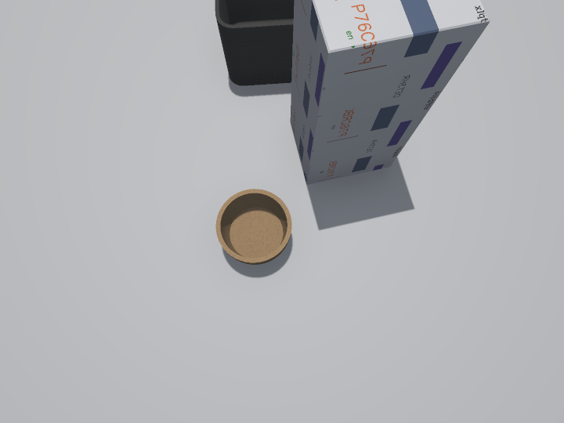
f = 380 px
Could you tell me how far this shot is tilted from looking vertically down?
16°
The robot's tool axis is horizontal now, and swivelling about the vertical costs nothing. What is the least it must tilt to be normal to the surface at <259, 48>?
0°
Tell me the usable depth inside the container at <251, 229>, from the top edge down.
3.1 centimetres
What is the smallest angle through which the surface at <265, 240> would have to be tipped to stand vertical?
90°
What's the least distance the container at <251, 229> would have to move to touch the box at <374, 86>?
3.5 centimetres
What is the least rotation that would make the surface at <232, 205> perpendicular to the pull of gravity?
85°
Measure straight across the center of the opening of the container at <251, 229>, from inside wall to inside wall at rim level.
5.7 centimetres
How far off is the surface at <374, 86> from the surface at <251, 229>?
17.9 centimetres
